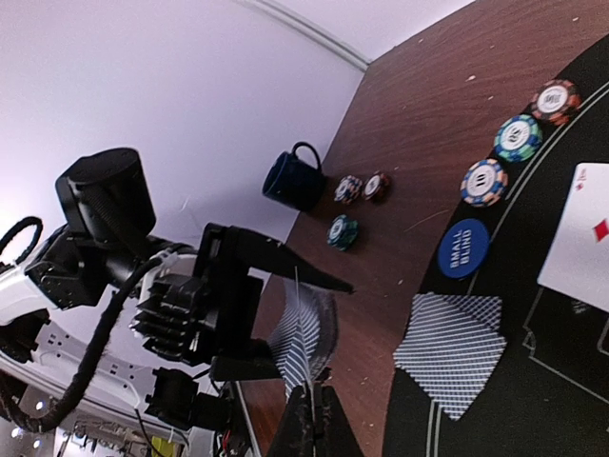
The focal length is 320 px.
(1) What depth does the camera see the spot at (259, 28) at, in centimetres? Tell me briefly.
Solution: The spot at (259, 28) sits 62.8cm from the camera.
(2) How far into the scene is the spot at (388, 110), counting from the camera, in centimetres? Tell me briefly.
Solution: The range from the camera to the spot at (388, 110) is 46.5cm.
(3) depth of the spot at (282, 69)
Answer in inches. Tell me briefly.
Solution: The spot at (282, 69) lies at roughly 25.7in from the camera.
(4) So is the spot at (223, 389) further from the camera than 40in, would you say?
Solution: No.
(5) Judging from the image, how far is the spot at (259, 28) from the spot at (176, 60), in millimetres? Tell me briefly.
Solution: A straight line from the spot at (259, 28) to the spot at (176, 60) would be 199mm long.
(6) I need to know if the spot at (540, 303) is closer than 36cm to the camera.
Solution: Yes.
